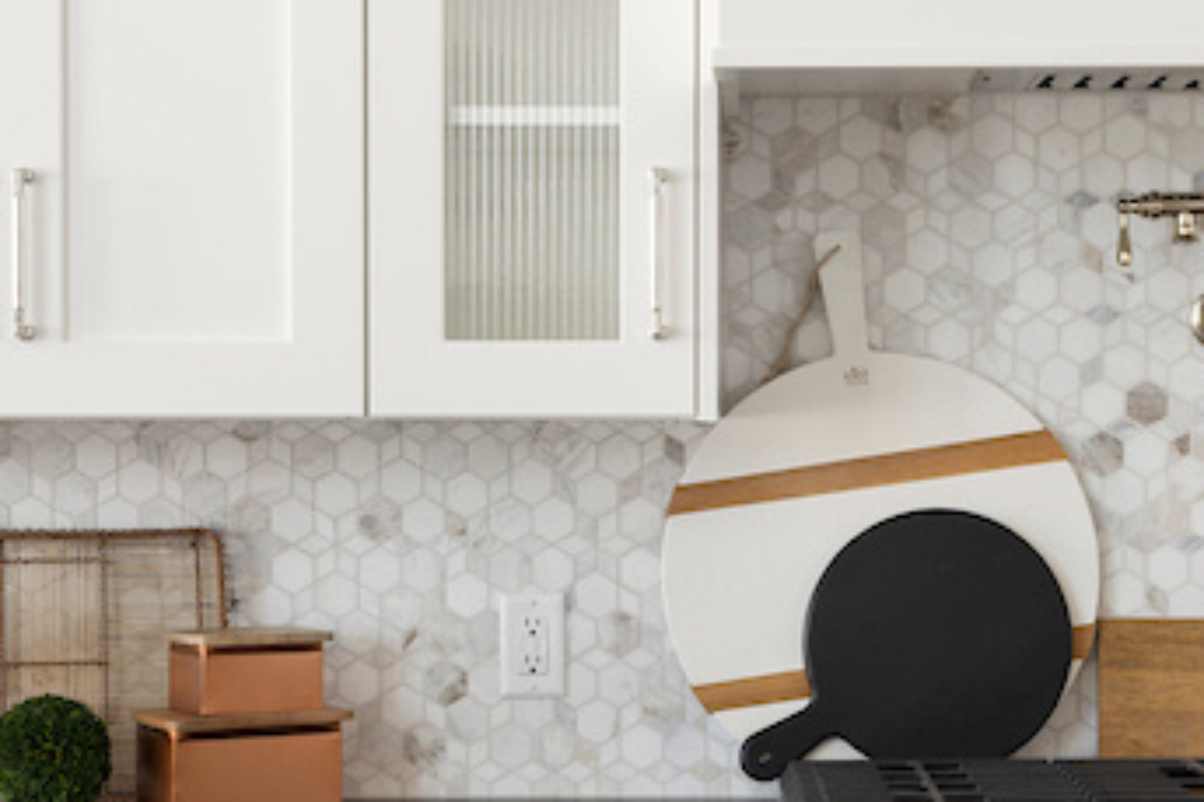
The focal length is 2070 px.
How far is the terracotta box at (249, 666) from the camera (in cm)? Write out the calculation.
Edge pixels: (167, 671), (324, 671)
Physical span ≈ 18.6 cm
Span in pixels = 324 − 167 = 157 px
Distance from the camera = focal length × physical span ÷ span in pixels = 2070 × 18.6 ÷ 157 = 245.2 cm
